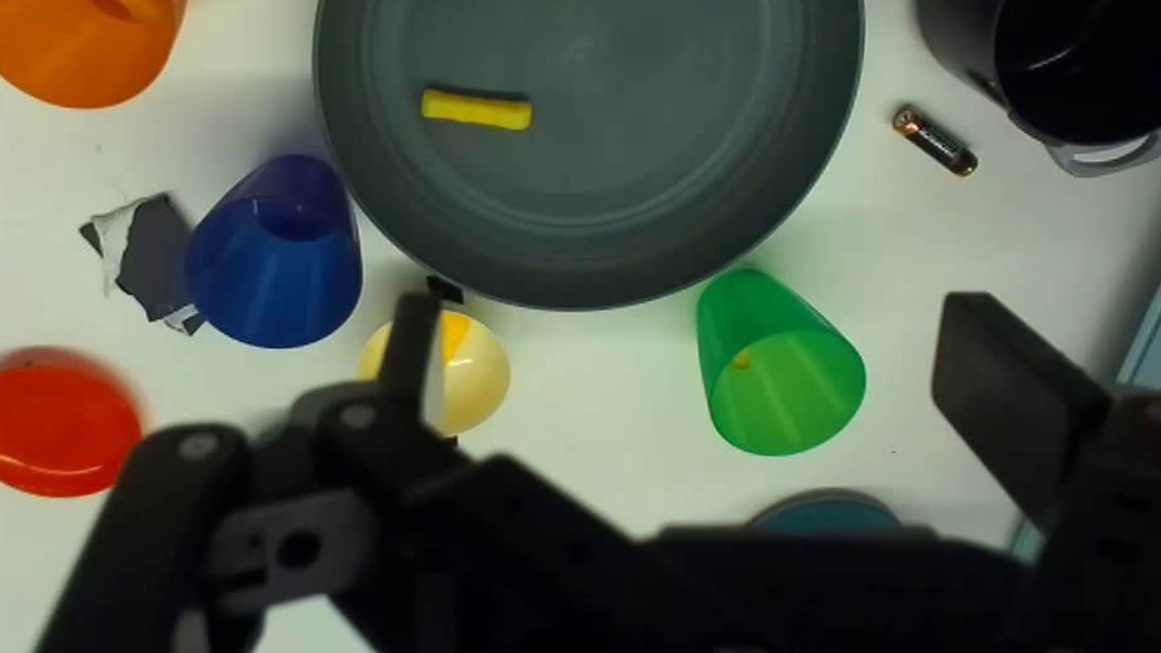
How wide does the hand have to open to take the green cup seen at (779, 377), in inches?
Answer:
3.8in
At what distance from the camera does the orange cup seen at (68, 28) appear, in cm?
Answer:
40.4cm
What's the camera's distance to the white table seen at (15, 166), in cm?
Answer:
45.9cm
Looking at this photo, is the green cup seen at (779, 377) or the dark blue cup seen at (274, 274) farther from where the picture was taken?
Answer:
The green cup
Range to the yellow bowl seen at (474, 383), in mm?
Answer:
509mm
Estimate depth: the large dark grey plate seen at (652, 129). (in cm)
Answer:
46.7cm
